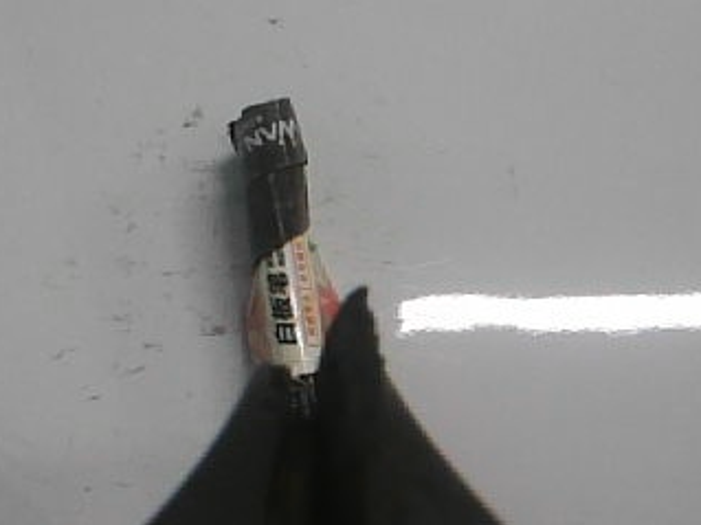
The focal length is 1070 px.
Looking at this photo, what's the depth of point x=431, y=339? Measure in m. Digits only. 0.334
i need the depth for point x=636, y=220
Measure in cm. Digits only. 33.9
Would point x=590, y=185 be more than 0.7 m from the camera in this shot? no
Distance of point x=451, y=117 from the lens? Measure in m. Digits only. 0.341
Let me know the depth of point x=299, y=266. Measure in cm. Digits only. 30.9
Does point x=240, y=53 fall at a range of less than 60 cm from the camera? yes
